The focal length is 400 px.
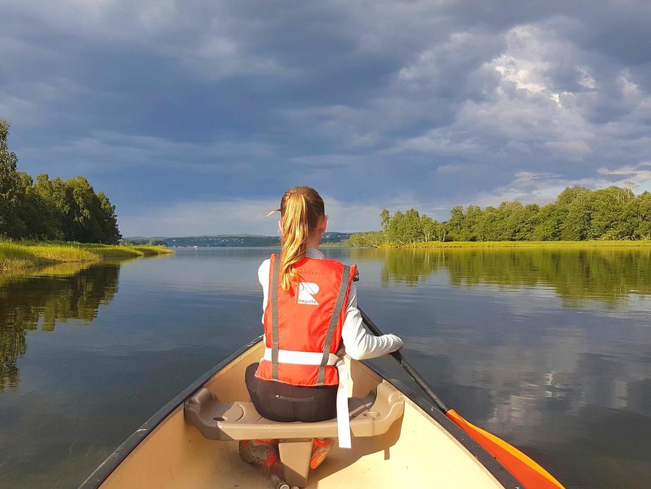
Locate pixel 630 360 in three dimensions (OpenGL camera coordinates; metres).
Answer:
(5.49, -2.10, -7.38)

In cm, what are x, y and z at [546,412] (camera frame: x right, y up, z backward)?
(285, -217, -526)

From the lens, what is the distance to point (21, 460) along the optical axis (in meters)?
3.91

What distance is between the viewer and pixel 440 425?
276cm

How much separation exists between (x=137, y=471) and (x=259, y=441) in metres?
0.87

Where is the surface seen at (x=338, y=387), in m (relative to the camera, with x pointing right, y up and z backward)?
(0.08, -0.98, -2.78)

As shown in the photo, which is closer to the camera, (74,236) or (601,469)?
(601,469)

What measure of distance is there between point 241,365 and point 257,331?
227 inches

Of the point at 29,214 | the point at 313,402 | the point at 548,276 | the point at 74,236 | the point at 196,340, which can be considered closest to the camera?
the point at 313,402

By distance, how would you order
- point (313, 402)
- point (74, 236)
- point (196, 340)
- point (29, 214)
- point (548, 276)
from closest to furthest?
point (313, 402), point (196, 340), point (548, 276), point (29, 214), point (74, 236)

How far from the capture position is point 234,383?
408cm

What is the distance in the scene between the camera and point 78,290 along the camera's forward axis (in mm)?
16703

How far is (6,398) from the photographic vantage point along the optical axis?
5375 millimetres

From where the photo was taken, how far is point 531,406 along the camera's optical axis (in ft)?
17.9

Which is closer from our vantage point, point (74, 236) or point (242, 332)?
point (242, 332)

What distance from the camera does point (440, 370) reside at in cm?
692

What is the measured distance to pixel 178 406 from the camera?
2901mm

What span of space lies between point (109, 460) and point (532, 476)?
3.03 meters

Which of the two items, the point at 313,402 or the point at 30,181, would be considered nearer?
the point at 313,402

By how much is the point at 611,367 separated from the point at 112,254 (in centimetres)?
5801

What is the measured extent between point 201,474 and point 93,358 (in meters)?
5.44

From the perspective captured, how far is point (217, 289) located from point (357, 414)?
51.9 feet

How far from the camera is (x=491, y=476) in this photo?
7.40 feet
